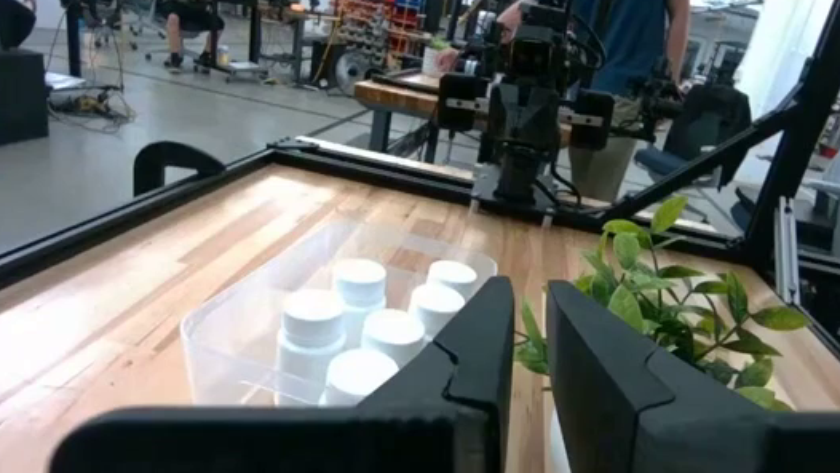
Find the left/right offset of the bottle seen at (312, 333) relative to the tips of the gripper. Answer: 11.3 centimeters left.
Approach-axis distance from fingertips to the bottle seen at (312, 333), please. Answer: Approx. 16.2 centimeters.
